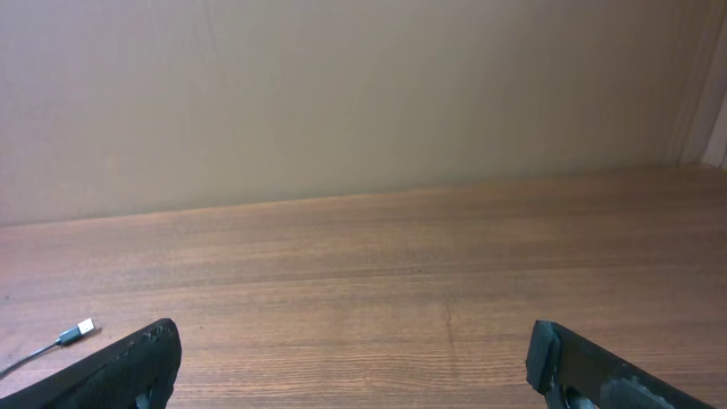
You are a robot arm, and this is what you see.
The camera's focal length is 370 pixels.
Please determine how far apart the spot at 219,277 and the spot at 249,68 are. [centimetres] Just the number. 31.7
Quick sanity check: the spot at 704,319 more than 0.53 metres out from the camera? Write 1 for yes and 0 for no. 0
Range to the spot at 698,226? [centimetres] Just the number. 43.9
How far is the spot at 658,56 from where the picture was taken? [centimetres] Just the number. 53.9
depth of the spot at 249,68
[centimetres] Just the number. 56.1
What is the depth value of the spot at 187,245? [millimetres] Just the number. 533
